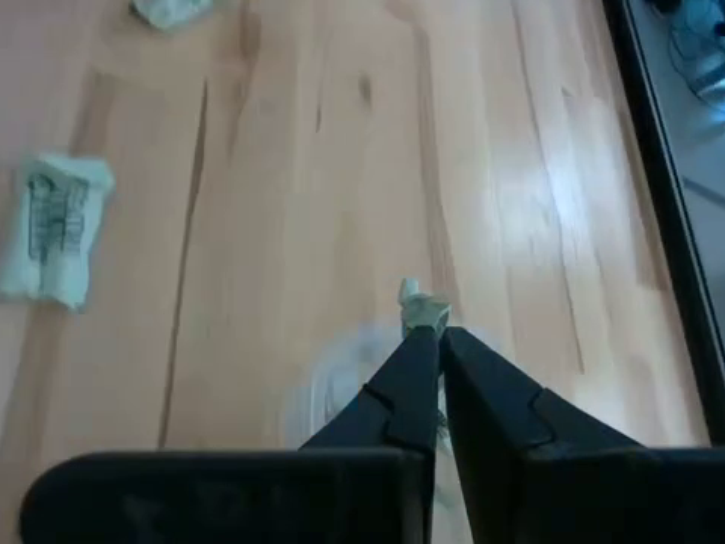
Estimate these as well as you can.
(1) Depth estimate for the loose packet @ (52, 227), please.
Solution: 165 millimeters.
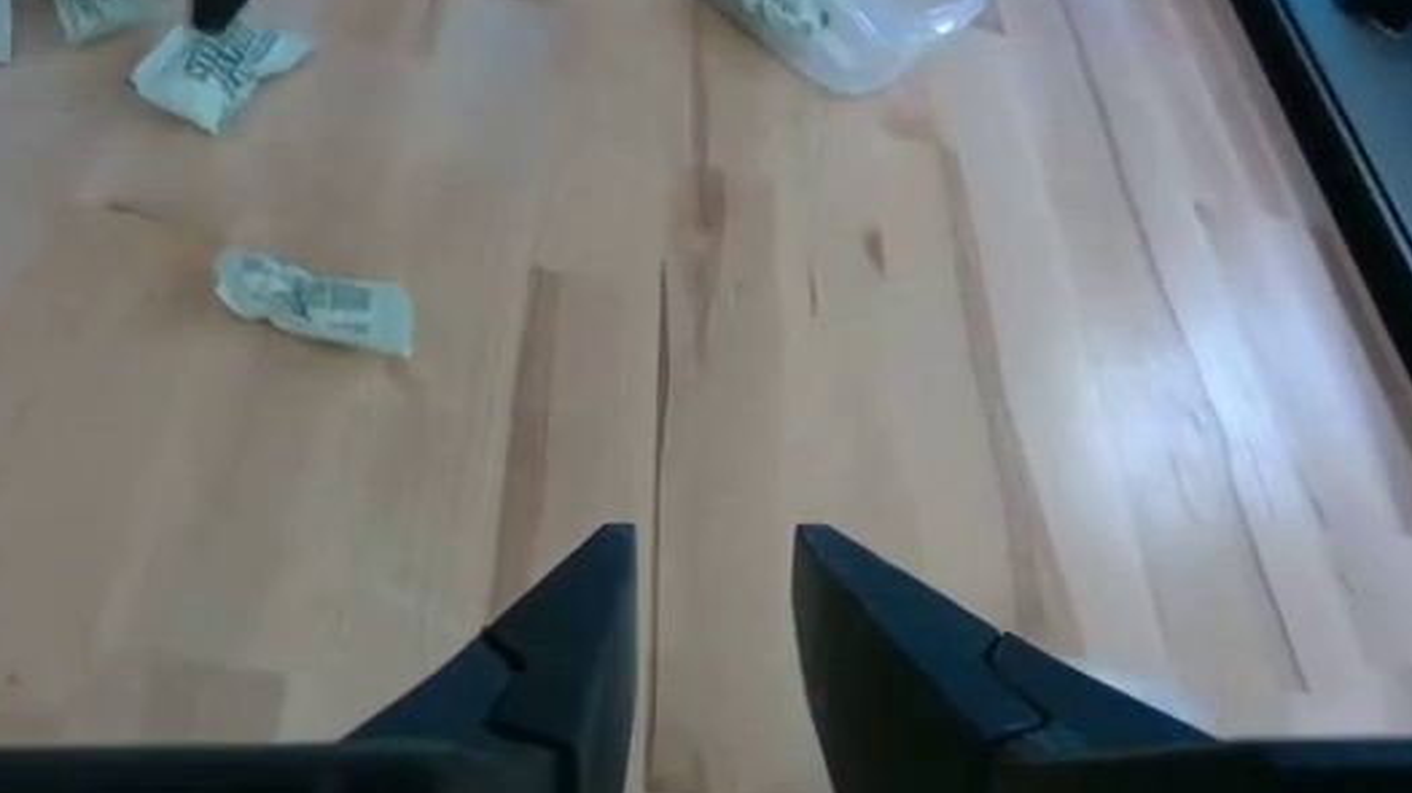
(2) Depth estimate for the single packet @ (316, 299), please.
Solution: 243 millimeters.
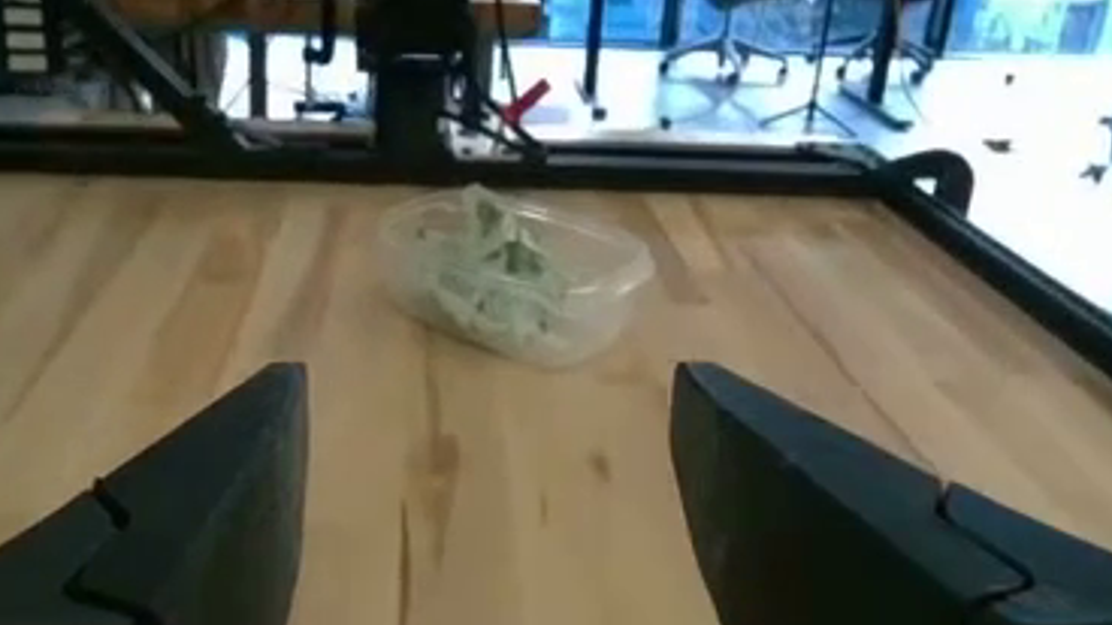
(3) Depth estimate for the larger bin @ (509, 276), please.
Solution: 519 millimeters.
